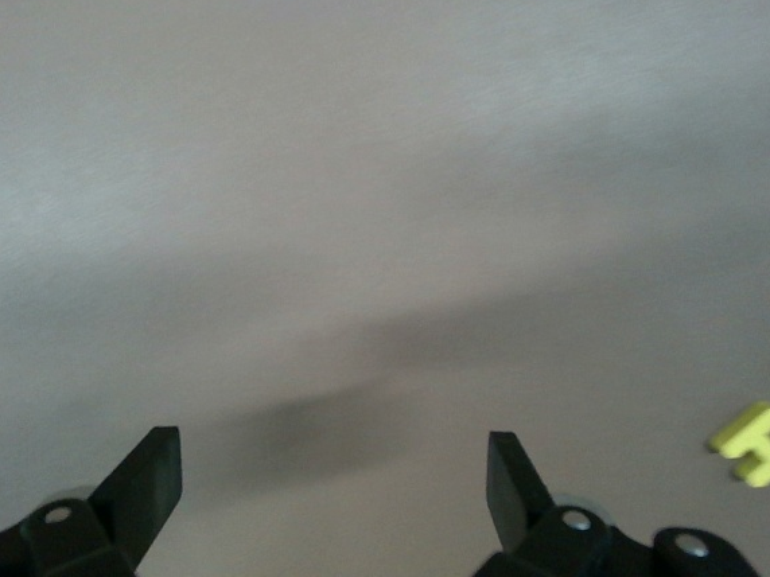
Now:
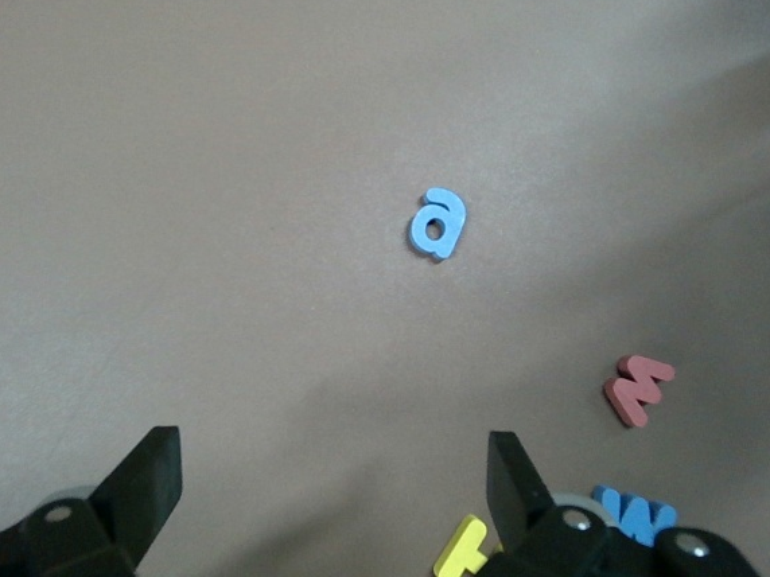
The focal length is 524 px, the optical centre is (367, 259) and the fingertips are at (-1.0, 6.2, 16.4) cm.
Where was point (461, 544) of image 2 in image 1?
[754, 425]
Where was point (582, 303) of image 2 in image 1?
out of view
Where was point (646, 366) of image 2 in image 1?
out of view
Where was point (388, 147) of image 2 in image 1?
out of view
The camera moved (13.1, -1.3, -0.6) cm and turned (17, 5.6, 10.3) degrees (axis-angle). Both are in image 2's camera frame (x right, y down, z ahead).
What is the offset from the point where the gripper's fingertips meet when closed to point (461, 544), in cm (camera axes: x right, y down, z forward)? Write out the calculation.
Same point in image 1: (754, 425)
Lens distortion: small
Without the rotation = (754, 425) rotated by (-17, -5.6, -10.3) degrees = (760, 522)
Disparity in x = 760 − 461 = 299 px
Pixels from centre = 760 − 367 = 393 px
Depth = (focal length × move right − pixels from centre × move ahead) / disparity = (524 × 13.1 − 393 × (-0.6)) / 299 = (6864.4 − (-235.8)) / 299 = 7100.2 / 299 = 23.7 cm
Right of the camera = (x − centre x) × depth / focal length = (461 − 367) × 23.7 / 524 = 4.3 cm
Down from the camera = (y − centre y) × depth / focal length = (544 − 259) × 23.7 / 524 = 12.9 cm
From the fingertips = (right, down, depth) − fingertips = (4.3, 12.9, 23.7) − (-1.0, 6.2, 16.4) = (5.3, 6.7, 7.3) cm
Between the fingers? no
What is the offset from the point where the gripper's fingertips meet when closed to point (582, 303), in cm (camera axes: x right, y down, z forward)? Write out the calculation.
Same point in image 1: out of view, so can't triangulate
Depth by eye ≈ 26.7 cm
Right of the camera = (x − centre x) × depth / focal length = (582 − 367) × 26.7 / 524 = 11.0 cm
Down from the camera = (y − centre y) × depth / focal length = (303 − 259) × 26.7 / 524 = 2.2 cm
From the fingertips = (right, down, depth) − fingertips = (11.0, 2.2, 26.7) − (-1.0, 6.2, 16.4) = (12.0, -4.0, 10.3) cm
Between the fingers? no
